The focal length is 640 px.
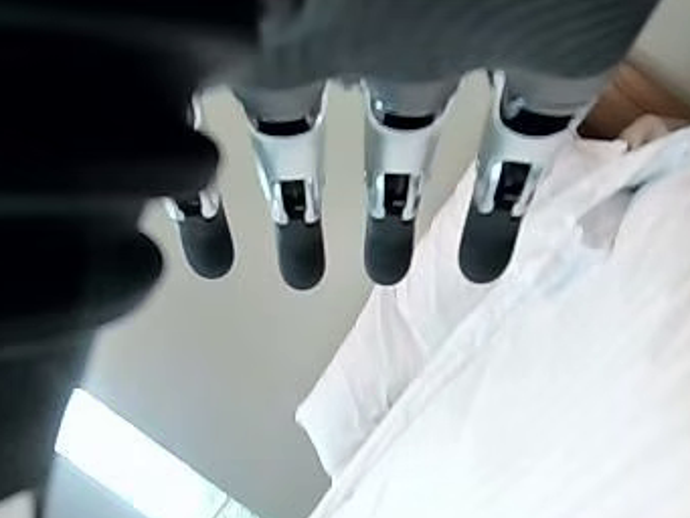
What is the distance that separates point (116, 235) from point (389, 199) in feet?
0.42

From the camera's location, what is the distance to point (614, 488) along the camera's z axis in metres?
0.43

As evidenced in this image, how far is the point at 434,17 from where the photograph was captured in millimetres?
82

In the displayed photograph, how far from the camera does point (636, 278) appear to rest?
0.70 metres

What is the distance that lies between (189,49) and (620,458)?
48.1 centimetres

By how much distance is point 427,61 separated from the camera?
0.293 feet

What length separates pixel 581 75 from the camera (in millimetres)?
106

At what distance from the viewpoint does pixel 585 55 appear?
10.0 cm

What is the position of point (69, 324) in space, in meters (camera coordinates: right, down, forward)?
(-0.024, 0.006, 0.053)

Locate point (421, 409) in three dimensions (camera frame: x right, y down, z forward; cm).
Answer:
(14.1, 27.5, 114.0)

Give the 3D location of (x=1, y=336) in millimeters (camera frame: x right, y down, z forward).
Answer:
(-28, 6, 49)

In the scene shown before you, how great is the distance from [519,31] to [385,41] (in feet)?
0.06

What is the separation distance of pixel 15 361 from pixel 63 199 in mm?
14

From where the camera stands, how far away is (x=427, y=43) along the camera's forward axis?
0.282 feet

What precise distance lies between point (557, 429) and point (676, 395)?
0.428 feet

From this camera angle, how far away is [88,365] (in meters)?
0.06

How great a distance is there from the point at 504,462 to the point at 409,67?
1.961ft

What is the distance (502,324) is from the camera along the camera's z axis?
39.50 inches
